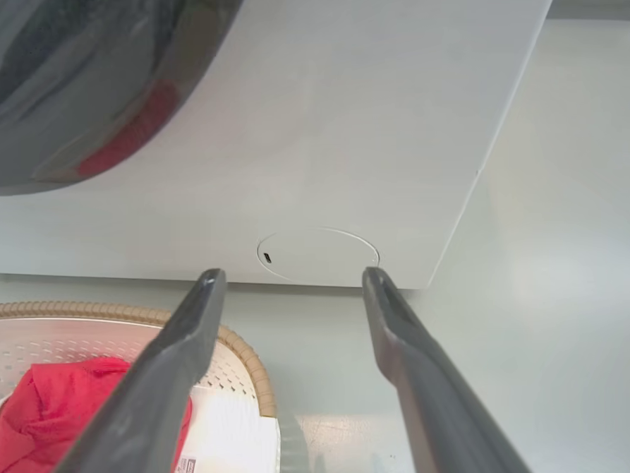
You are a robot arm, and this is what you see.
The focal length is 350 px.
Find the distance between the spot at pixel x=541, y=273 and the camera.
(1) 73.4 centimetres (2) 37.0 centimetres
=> (2)
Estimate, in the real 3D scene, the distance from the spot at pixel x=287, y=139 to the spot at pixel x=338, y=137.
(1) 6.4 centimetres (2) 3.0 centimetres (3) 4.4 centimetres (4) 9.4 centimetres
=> (2)
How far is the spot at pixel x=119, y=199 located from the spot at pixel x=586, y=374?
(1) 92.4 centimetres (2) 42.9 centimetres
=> (2)
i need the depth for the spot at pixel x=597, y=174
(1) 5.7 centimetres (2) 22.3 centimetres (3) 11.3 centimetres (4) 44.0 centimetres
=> (4)
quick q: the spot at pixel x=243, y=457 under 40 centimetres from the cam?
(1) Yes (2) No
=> (1)
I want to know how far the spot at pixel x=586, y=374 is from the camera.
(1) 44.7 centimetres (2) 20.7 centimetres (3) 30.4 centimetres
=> (3)
